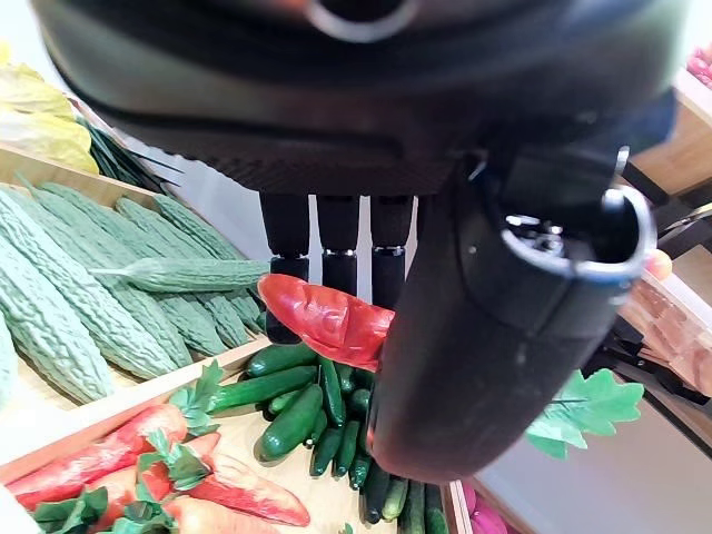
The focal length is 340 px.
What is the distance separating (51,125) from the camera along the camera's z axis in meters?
0.482

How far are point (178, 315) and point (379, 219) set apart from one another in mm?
347

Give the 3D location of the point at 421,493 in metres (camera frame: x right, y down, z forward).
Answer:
(0.069, 0.305, 0.483)

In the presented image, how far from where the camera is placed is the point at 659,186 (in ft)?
2.098

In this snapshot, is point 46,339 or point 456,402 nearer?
point 456,402

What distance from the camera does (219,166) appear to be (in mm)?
76

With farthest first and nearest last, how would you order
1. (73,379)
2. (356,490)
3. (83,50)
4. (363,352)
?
(356,490) > (73,379) > (363,352) > (83,50)

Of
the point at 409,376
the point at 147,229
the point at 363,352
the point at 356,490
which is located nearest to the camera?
the point at 409,376

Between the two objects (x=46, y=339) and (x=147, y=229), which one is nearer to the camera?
(x=46, y=339)

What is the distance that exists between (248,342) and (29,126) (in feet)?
1.357

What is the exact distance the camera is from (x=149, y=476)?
226 mm

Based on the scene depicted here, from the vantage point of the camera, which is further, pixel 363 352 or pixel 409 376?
pixel 363 352

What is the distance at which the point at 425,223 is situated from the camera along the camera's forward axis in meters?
0.062

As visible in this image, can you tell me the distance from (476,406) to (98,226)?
54.0 cm

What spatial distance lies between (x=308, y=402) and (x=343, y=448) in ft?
0.259

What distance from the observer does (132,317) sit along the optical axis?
0.346 meters

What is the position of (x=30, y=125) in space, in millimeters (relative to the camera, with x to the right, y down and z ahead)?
(-466, -212, 447)

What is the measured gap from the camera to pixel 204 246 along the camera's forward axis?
1.986 feet

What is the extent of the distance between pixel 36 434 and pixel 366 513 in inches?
13.29

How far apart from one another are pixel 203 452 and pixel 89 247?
0.880ft

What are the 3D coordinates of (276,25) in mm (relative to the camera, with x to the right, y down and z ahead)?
(-11, -30, 40)

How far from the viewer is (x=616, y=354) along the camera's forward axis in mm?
451

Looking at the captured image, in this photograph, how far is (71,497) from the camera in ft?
0.648
